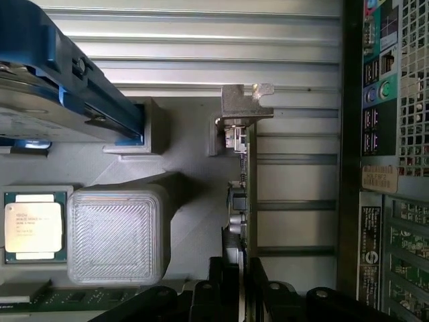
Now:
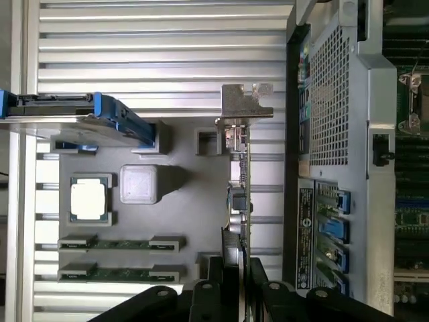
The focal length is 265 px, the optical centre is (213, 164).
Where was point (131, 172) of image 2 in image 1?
[97, 209]
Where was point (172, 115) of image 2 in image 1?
[169, 95]
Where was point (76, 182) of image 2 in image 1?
[13, 200]
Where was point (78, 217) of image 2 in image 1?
[18, 257]
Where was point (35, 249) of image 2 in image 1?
out of view
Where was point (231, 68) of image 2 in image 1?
[257, 27]
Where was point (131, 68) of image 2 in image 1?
[105, 21]
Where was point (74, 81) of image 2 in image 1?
hidden
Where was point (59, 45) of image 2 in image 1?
out of view
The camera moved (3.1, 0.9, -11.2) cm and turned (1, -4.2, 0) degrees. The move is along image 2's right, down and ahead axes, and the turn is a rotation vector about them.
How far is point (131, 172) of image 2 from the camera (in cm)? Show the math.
Same point in image 1: (97, 209)
Lens distortion: small
Corrected for the turn = (97, 209) rotated by (-1, 4.2, 0) degrees = (119, 212)
Parallax in y = 212 - 172 = 40 px
Pixels from centre = 212 - 164 = 48 px
Depth = (focal length * move down - pixels from centre * move ahead) / parallax = (265 * 0.9 - 48 * (-11.2)) / 40 = (238.5 - (-537.6)) / 40 = 776.1 / 40 = 19.4 cm
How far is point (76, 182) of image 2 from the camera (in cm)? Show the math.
Same point in image 1: (13, 200)
Lens distortion: small
Corrected for the turn = (13, 200) rotated by (-1, 4.2, 0) degrees = (42, 203)
Parallax in x = 42 - 76 = -34 px
Pixels from centre = 42 - 213 = -171 px
Depth = (focal length * move right - pixels from centre * move ahead) / parallax = (265 * 3.1 - (-171) * (-11.2)) / (-34) = (821.5 - 1915.2) / (-34) = -1093.7 / (-34) = 32.2 cm
